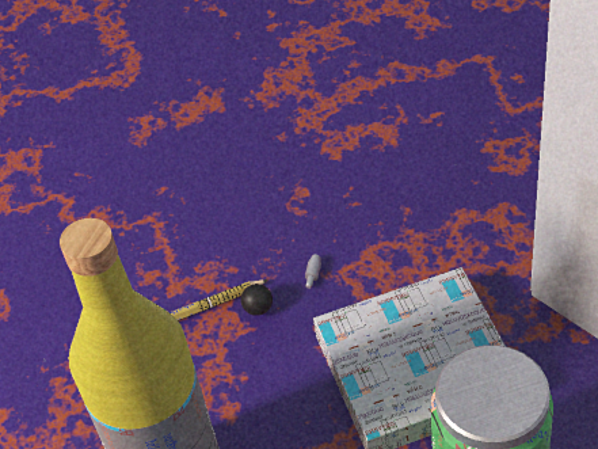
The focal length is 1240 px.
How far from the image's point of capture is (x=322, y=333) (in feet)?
3.296

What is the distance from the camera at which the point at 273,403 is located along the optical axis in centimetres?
99.9

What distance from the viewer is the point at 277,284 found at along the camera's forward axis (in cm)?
107.6

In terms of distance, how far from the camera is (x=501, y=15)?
4.168 feet

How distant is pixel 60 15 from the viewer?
1.336 metres

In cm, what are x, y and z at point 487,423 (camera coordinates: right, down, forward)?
(12.5, 13.2, 81.7)

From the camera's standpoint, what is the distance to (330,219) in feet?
3.666

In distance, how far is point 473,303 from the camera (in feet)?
3.306

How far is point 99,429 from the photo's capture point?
843 mm

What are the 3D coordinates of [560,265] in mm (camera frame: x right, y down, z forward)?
(208, 32, 980)

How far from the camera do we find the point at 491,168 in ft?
3.729
